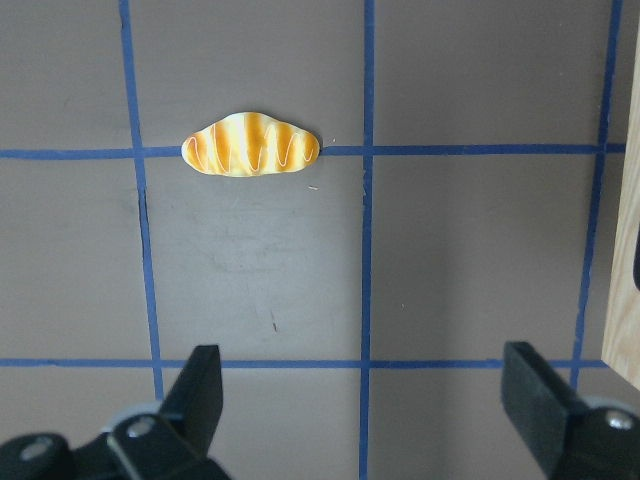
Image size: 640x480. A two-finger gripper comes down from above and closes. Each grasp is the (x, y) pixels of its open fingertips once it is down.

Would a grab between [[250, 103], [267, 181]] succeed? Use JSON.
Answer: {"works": true}

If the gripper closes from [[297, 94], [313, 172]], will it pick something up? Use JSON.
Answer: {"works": false, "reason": "off_balance"}

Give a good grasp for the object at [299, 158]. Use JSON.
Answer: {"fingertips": [[249, 102], [255, 184]]}

